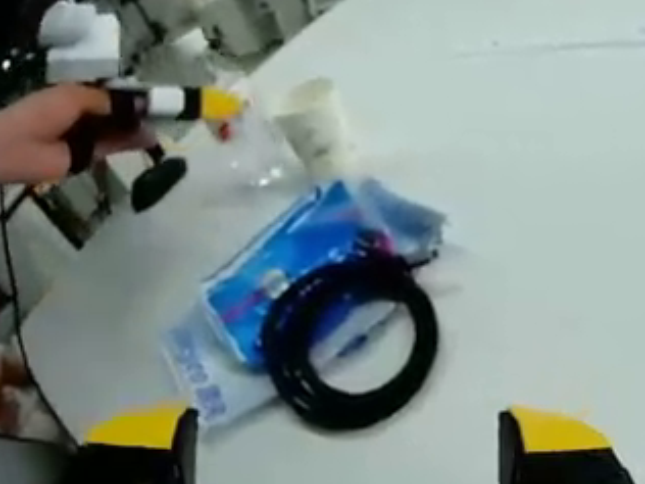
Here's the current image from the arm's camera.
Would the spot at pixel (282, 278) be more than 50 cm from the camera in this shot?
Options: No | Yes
No
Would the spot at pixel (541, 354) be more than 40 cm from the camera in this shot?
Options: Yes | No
No
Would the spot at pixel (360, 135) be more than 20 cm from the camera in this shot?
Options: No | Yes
Yes
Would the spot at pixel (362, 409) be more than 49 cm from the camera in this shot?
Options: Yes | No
No
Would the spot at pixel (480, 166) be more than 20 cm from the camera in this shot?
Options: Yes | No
Yes
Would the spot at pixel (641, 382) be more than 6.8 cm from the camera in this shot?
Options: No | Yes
Yes
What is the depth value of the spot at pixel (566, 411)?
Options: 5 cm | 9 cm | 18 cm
18 cm
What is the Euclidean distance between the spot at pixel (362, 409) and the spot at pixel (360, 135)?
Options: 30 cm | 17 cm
30 cm
